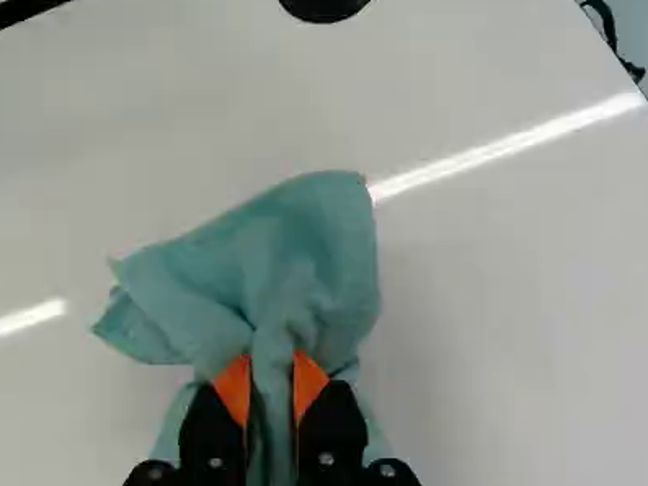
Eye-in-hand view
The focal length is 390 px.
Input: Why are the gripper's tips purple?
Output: The gripper's tips are orange, not purple.
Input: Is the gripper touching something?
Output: Yes, it is.
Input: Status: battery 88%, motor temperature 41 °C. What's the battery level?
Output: 88%
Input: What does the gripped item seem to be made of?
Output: Soft fabric
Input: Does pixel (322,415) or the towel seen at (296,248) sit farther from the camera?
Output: towel seen at (296,248)
